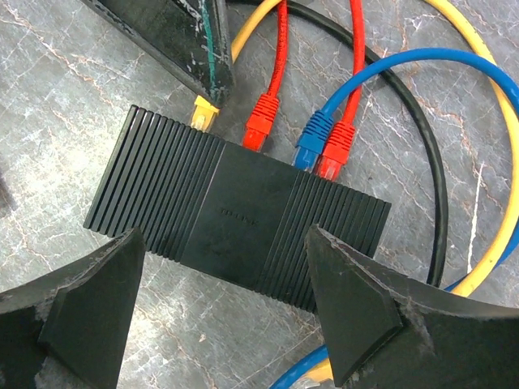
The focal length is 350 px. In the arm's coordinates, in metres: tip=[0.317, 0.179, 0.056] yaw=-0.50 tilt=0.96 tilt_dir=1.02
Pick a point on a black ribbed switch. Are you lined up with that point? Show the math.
Black ribbed switch: at (235, 211)
Going straight down, the gripper lands at: (222, 233)
Offset right in the picture ≈ 0.006 m
Offset up in the picture ≈ 0.011 m
Picture right, in the arm's axes = (cos(yaw), sin(yaw)) = (cos(-0.50), sin(-0.50)) = (0.878, -0.479)
Picture up, in the arm's axes = (-sin(yaw), cos(yaw)) = (0.479, 0.878)
Move = offset right · picture right + offset up · picture up = 0.006 · (0.878, -0.479) + 0.011 · (0.479, 0.878) = (0.011, 0.007) m
Goal = tip + move = (0.317, 0.179) + (0.011, 0.007) = (0.328, 0.186) m
Distance to move = √(0.011² + 0.007²) = 0.013 m
Lined up (within 0.02 m)? 0.013 < 0.02, so yes
